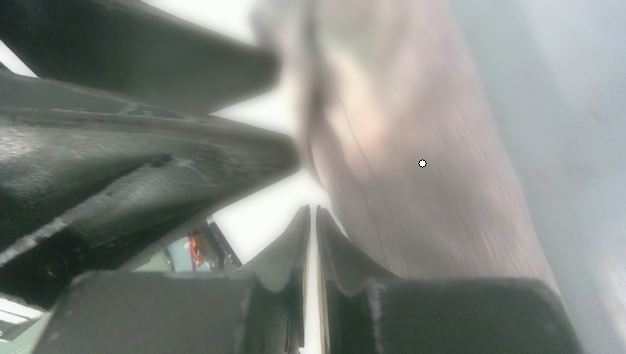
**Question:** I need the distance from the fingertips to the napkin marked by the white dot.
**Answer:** 6.0 cm.

